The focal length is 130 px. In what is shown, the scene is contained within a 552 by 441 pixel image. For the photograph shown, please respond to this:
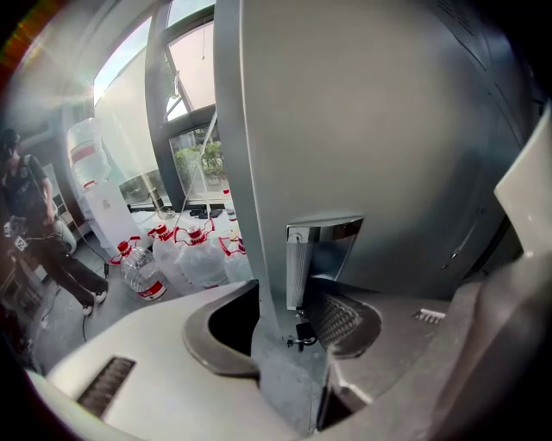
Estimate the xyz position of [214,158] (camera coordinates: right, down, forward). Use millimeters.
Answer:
(-484, -468, 886)

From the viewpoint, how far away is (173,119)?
65.0 centimetres

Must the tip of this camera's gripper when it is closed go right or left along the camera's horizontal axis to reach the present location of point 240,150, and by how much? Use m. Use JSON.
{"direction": "left", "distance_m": 0.037}

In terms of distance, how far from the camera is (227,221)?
775 millimetres

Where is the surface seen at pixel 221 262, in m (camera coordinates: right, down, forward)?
(-0.256, 0.197, 0.549)

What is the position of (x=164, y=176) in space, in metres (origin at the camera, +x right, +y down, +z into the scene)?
(-1.041, -0.396, 0.943)

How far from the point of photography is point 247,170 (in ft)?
0.329

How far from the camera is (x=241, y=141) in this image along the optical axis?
89 mm

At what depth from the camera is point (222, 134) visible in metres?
0.087

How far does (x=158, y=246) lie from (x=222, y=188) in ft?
2.055

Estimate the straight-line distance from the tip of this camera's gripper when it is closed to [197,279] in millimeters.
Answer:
685

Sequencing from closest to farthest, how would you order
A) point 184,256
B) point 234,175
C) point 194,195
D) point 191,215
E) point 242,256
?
1. point 234,175
2. point 242,256
3. point 184,256
4. point 191,215
5. point 194,195

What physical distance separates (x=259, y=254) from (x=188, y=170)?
3.843ft

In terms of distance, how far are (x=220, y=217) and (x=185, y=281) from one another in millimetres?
458

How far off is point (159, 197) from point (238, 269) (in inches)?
44.26

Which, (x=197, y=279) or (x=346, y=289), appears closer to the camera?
(x=346, y=289)

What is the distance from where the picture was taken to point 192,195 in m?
1.049

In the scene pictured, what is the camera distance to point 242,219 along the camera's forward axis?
0.126 m

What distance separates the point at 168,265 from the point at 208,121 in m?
0.916

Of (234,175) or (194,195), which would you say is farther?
(194,195)

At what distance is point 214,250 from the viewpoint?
548 mm

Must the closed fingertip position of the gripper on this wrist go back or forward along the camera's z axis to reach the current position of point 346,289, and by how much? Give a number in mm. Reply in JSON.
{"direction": "back", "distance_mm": 32}

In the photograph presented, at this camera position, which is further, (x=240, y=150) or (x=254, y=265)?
(x=254, y=265)

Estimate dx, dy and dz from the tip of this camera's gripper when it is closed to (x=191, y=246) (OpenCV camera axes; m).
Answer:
(-0.418, 0.080, 0.442)

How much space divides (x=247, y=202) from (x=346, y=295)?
10.5 centimetres

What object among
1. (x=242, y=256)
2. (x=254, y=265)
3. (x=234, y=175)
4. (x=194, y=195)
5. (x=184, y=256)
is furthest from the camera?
(x=194, y=195)

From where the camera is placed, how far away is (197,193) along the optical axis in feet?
3.403
